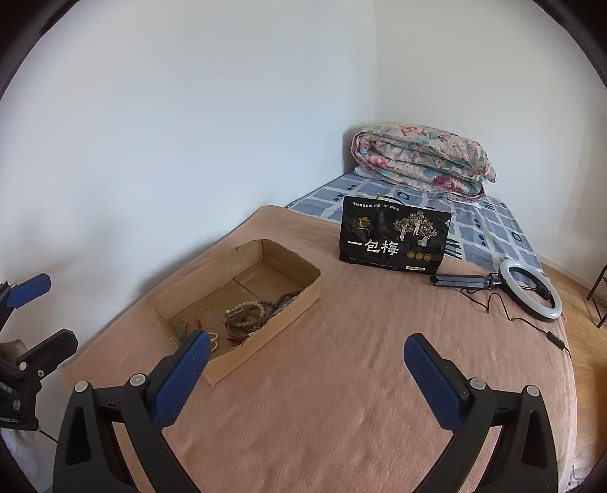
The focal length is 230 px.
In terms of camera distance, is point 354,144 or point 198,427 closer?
point 198,427

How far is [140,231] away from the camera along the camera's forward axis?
38.5 centimetres

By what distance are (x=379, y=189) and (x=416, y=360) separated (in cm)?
100.0

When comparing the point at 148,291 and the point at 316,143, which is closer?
the point at 148,291

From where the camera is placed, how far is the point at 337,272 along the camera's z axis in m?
0.490

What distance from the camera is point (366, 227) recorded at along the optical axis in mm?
471

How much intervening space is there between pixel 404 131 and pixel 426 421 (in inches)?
43.61

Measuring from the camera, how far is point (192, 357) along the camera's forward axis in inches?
3.48

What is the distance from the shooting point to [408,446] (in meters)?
0.206

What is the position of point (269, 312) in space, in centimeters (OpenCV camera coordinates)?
(-6.0, 8.4, 38.9)

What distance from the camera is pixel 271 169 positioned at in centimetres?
68.5

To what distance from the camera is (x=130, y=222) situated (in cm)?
35.9

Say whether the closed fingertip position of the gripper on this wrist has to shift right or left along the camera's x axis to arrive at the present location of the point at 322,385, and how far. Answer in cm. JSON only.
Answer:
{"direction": "right", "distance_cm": 2.3}

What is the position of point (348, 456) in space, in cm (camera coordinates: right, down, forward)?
(5.2, 23.2, 20.6)

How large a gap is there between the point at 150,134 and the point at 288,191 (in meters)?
0.536

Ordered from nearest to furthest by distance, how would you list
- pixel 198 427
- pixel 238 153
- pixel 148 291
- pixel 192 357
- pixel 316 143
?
pixel 192 357
pixel 198 427
pixel 148 291
pixel 238 153
pixel 316 143

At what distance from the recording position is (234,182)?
0.577 m

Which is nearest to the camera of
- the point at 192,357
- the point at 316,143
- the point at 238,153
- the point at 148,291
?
the point at 192,357

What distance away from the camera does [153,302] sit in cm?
32.0

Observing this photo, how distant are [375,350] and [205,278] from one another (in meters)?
0.322

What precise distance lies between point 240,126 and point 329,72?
0.568 meters

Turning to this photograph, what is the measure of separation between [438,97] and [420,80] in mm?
155

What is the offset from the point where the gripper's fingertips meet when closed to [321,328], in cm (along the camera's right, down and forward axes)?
(2.7, 7.0, 24.5)

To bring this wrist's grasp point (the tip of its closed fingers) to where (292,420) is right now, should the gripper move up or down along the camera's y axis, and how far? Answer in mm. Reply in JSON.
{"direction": "down", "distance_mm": 163}

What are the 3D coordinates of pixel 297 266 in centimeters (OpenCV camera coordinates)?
(-1.4, 0.5, 43.5)

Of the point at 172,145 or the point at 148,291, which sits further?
the point at 148,291

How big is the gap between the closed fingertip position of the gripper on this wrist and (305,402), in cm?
20.4
